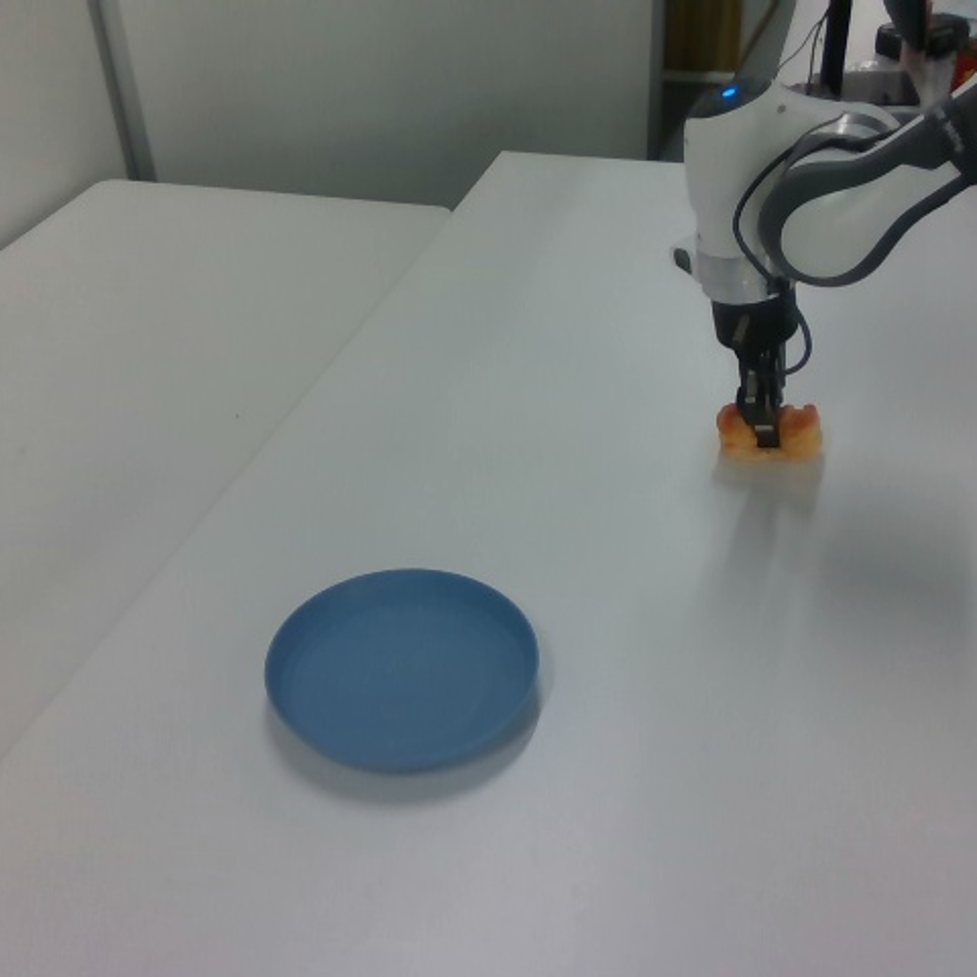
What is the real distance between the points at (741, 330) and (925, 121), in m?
0.274
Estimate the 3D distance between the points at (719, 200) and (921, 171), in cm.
18.4
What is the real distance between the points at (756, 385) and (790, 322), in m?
0.064
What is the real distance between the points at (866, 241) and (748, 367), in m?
0.228
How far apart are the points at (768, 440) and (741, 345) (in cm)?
12.7
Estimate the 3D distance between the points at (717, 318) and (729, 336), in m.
0.021
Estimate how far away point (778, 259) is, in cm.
98.1
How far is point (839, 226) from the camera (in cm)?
93.5
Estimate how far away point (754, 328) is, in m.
1.123
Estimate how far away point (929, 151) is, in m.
0.895
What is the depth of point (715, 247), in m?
1.082
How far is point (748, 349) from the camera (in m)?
1.138
